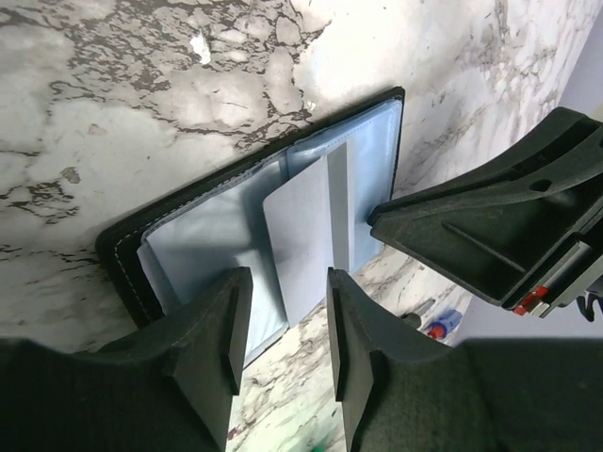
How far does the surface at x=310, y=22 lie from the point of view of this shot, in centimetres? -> ~13.3 cm
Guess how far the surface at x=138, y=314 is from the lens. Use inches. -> ~4.7 in
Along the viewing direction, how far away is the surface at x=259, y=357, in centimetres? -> ~19.6 cm
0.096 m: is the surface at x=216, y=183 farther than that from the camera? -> yes
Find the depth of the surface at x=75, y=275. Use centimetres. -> ~10.4 cm
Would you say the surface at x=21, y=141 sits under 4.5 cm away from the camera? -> no
